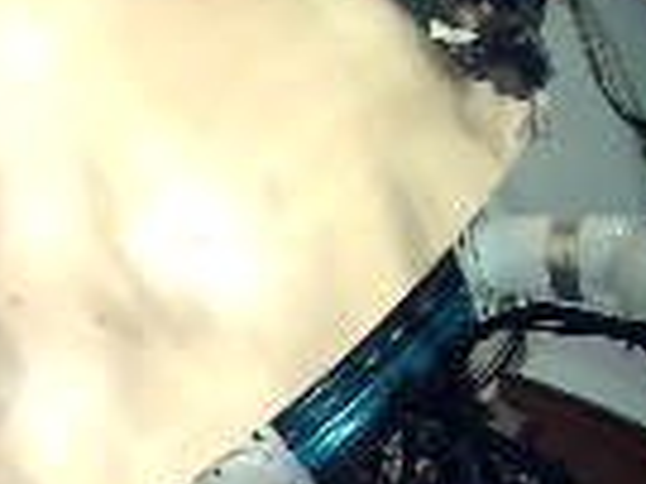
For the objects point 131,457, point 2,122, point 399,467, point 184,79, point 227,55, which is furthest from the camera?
point 399,467

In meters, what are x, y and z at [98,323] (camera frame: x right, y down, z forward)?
(-0.167, 0.059, 0.234)

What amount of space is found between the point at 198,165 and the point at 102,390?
0.20 m

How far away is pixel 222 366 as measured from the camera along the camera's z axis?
0.950 ft

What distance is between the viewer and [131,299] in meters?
0.25

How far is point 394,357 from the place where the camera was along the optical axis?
0.46 meters

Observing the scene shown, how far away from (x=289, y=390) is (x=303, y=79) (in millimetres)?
290

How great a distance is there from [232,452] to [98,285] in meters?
0.23

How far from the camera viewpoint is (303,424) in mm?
391

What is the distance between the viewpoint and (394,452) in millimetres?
488

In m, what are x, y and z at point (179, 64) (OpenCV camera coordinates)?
(-0.105, -0.158, 0.292)

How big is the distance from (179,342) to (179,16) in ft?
0.96

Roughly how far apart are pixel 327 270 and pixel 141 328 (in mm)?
177

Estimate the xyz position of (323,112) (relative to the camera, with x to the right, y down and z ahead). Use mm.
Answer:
(7, -121, 363)

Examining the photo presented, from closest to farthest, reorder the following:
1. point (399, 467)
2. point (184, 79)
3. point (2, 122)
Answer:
1. point (2, 122)
2. point (184, 79)
3. point (399, 467)

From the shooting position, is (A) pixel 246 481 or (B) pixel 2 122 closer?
(B) pixel 2 122

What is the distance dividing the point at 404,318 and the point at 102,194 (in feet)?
1.22

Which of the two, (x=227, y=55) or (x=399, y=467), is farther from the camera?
(x=399, y=467)

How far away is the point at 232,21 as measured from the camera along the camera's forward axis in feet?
1.06

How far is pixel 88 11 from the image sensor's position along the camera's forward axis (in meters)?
0.25

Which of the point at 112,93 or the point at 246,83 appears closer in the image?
the point at 112,93

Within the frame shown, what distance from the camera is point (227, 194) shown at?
30.2cm

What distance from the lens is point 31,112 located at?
22.0cm
